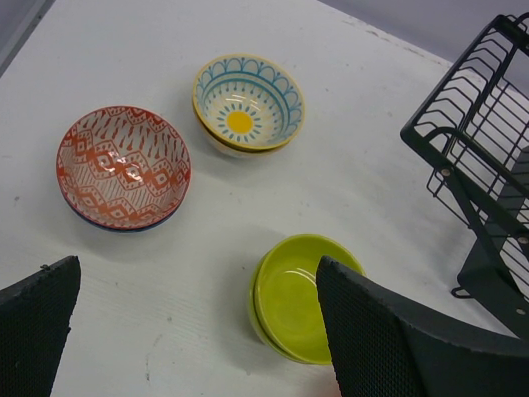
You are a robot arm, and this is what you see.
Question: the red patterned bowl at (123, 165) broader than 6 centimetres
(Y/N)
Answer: Y.

